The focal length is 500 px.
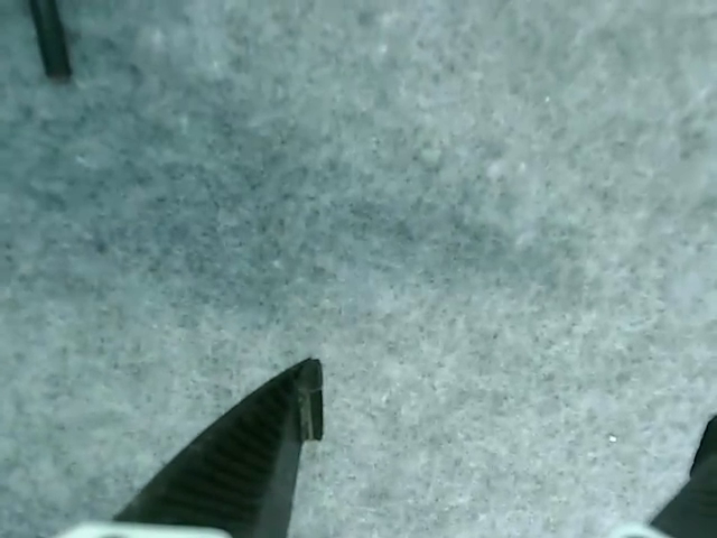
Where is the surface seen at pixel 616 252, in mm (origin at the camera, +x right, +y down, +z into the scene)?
(68, -5, 141)

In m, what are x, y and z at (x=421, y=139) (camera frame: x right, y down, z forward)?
(0.013, -0.034, 0.132)

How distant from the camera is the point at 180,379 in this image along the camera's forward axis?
5.65 inches

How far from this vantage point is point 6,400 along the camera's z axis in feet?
0.469

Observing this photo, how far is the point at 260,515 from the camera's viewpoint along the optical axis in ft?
0.272

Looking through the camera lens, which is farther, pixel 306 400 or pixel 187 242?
pixel 187 242

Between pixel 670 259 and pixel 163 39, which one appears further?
pixel 670 259

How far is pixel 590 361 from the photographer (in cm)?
14.9

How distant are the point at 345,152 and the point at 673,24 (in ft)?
0.297

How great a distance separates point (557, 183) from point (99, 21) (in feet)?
0.399

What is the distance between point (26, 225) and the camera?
5.18 inches

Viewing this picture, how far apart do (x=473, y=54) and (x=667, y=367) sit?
106 millimetres

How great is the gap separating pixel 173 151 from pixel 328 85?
0.141ft

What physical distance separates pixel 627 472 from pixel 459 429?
2.20 inches

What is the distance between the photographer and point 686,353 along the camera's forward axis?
0.490 ft

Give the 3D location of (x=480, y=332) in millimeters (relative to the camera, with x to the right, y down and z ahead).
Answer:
(31, 18, 144)

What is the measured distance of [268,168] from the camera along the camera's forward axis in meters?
0.131

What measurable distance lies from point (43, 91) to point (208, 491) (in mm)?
105

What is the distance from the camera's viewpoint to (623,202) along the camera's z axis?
138 mm

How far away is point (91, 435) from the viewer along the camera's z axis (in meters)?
0.146
